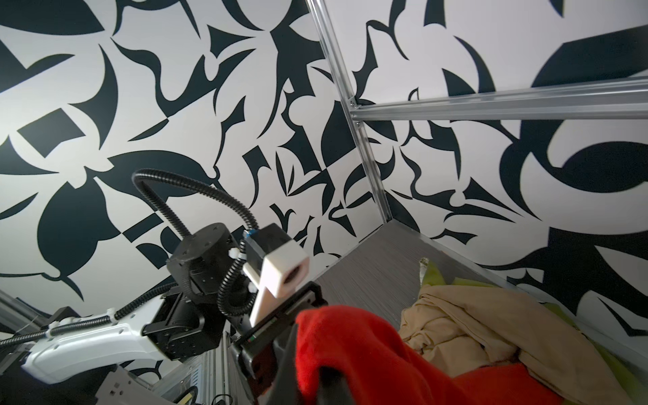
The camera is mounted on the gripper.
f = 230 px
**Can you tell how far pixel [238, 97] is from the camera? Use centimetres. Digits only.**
62

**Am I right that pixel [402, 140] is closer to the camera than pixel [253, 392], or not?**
no

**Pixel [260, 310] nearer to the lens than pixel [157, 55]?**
yes

